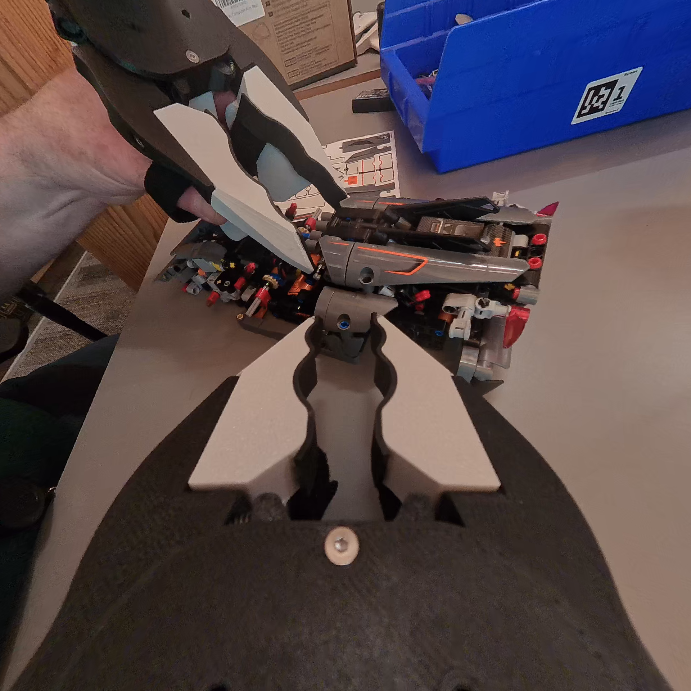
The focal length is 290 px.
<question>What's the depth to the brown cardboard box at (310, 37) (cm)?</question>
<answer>41.6 cm</answer>
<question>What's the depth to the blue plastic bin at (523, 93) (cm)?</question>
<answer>22.8 cm</answer>
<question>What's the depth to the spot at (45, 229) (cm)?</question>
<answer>21.2 cm</answer>
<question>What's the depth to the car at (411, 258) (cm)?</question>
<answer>14.5 cm</answer>
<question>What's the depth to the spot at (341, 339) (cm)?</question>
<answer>17.3 cm</answer>
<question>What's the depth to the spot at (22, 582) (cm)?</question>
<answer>16.3 cm</answer>
